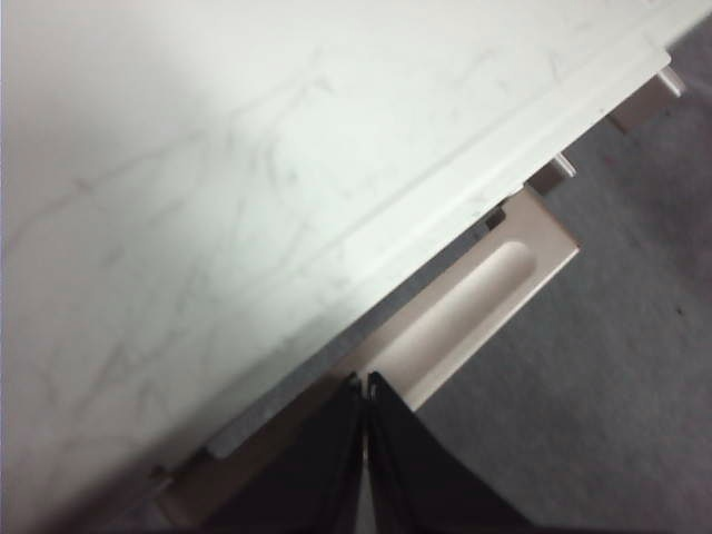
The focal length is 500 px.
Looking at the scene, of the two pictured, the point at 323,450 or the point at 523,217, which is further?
the point at 523,217

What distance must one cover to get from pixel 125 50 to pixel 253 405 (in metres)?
0.093

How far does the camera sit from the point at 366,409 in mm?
104

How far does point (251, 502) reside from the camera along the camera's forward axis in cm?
7.1

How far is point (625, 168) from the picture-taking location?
0.418m

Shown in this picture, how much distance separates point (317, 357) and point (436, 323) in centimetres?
3.3

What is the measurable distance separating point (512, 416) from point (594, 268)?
133mm

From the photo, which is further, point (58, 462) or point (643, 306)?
point (643, 306)

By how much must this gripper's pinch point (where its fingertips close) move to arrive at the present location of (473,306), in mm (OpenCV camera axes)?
(29, -19, 15)

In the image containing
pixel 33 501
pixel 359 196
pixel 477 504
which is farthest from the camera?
pixel 359 196

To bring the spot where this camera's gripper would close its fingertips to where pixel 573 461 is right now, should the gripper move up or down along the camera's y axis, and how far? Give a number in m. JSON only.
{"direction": "down", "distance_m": 0.098}

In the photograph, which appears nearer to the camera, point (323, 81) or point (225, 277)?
point (225, 277)

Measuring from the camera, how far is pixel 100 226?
0.113m

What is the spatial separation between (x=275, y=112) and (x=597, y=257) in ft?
1.071

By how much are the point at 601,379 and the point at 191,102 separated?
0.333m

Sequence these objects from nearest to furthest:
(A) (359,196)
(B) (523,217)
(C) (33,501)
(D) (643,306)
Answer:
1. (C) (33,501)
2. (A) (359,196)
3. (B) (523,217)
4. (D) (643,306)

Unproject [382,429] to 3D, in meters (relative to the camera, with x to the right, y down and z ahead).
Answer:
(0.003, 0.029, 0.091)

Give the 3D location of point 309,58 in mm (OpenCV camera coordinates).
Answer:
(-15, -57, 138)

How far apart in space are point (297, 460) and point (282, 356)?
0.121 ft

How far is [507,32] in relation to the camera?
156mm

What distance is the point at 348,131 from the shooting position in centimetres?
13.4

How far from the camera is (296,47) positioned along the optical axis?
0.138 metres

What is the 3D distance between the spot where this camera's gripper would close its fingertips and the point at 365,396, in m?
0.013

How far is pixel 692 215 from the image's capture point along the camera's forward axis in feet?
1.375

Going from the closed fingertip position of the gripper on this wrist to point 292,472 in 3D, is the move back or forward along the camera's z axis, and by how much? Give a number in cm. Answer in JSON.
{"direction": "back", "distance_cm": 4.5}

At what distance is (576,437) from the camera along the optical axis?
0.340m

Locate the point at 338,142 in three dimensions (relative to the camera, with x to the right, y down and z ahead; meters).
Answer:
(-0.007, -0.033, 0.132)
